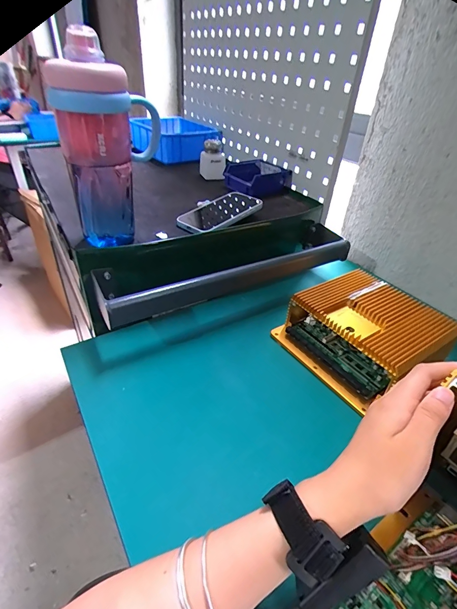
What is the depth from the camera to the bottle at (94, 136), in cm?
42.9
